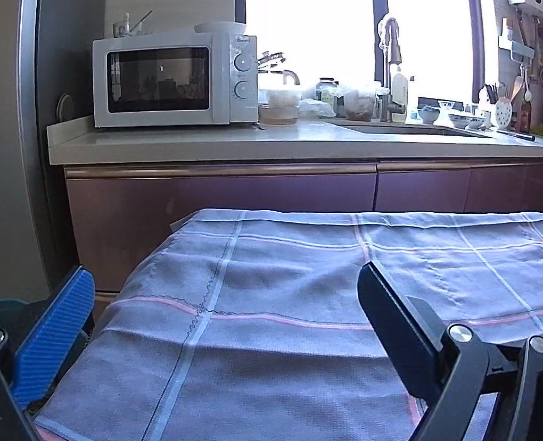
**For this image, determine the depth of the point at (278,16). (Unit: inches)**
About 46.5 inches

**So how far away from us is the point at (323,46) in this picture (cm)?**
About 126.9 centimetres

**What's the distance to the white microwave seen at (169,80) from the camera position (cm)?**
About 75.9 centimetres

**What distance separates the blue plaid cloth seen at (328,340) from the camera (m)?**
About 0.252 metres

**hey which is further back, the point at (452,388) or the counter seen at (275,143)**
The counter seen at (275,143)

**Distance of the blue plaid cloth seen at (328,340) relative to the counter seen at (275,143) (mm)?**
About 500 millimetres

